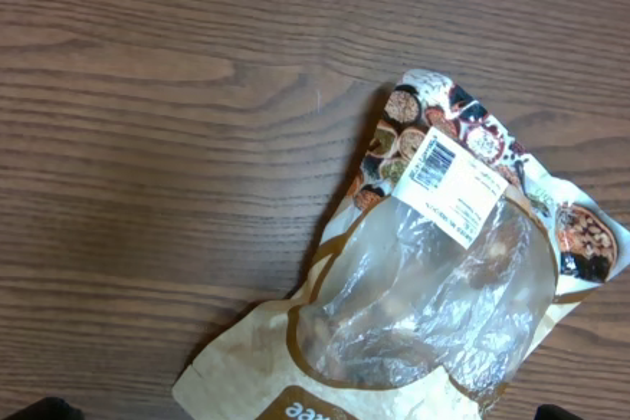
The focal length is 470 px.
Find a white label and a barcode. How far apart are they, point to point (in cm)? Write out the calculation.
White label: pixel (450, 187), depth ≈ 21.6 cm
Barcode: pixel (435, 164), depth ≈ 21.7 cm
Difference in the image plane ≈ 1.3 cm
Depth difference = 21.7 - 21.6 = 0.1 cm
Total distance = sqrt(difference in the image plane^2 + depth difference^2) = sqrt(1.3^2 + 0.1^2) = 1.3 cm
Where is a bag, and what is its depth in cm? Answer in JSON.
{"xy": [345, 387], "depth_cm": 22.2}
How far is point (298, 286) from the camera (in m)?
0.264
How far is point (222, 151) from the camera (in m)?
0.255
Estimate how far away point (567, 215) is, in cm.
24.1
